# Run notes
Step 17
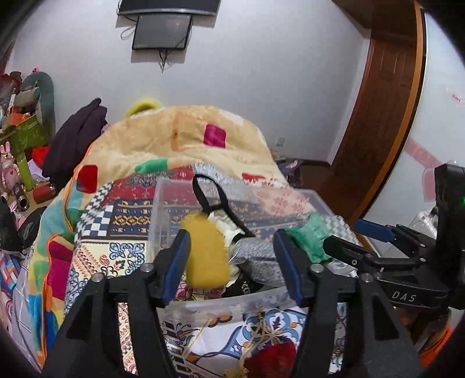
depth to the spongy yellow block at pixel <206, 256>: 142 mm
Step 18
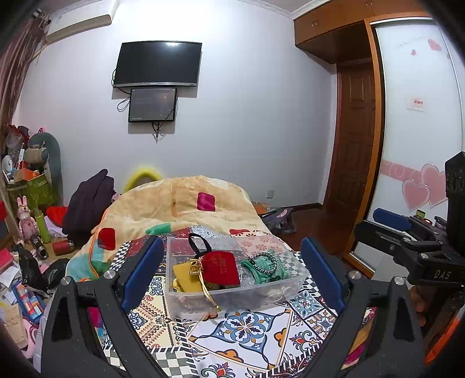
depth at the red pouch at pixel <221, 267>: 281 mm
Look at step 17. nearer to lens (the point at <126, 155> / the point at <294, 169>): the point at <126, 155>
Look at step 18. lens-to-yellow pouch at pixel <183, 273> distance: 266 mm
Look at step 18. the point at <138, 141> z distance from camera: 1341 mm
